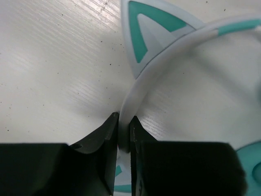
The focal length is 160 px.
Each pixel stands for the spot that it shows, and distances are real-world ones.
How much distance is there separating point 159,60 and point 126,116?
0.170 feet

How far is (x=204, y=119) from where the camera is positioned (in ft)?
0.51

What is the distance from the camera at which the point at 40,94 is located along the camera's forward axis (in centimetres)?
14.0

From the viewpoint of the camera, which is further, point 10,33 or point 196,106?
point 196,106

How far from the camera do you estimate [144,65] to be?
118 millimetres

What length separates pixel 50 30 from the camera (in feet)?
0.40

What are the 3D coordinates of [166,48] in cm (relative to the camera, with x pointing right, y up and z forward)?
(2.6, 3.6, 11.2)

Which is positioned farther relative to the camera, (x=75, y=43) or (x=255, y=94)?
(x=255, y=94)

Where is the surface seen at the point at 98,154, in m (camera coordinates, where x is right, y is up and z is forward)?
(-0.012, -0.021, 0.062)

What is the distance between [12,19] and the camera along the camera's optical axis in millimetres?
118

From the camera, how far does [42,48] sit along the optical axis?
0.413 feet

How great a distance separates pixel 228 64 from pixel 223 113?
0.05 m

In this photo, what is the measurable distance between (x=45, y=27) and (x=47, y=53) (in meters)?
0.02

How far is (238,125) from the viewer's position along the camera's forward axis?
6.28 inches

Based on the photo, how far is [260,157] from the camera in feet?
0.54

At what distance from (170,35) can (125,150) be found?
0.10m

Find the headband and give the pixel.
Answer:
[163, 57]

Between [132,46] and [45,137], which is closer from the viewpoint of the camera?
[132,46]
